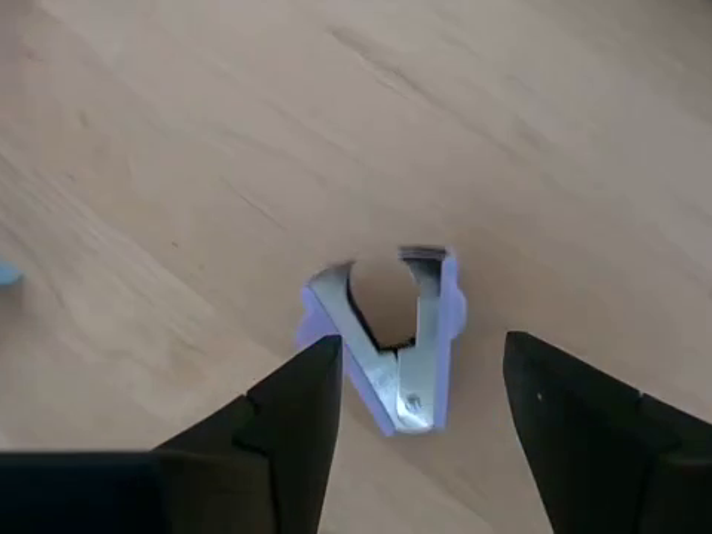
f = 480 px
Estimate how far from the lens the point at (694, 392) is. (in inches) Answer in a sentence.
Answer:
The distance from the camera to the point at (694, 392) is 5 in.
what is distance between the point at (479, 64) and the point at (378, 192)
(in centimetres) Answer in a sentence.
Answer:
Between the point at (479, 64) and the point at (378, 192), the distance is 5 cm.
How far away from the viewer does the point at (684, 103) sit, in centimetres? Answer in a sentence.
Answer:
In this image, the depth of the point at (684, 103) is roughly 13 cm.
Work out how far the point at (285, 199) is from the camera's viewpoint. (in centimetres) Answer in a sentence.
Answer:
The camera is separated from the point at (285, 199) by 15 cm.
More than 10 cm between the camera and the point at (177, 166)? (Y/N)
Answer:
Y
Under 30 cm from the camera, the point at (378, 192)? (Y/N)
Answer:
Y
